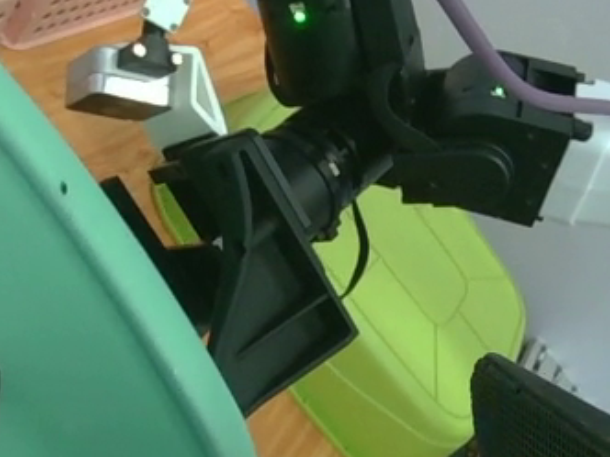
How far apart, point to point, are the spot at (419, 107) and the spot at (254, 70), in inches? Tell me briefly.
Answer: Around 16.5in.
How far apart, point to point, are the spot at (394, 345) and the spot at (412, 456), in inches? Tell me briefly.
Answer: Around 3.6in.
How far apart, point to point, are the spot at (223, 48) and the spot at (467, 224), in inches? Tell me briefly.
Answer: Around 11.3in.
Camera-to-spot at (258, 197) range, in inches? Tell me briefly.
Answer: Roughly 13.0in from the viewpoint.
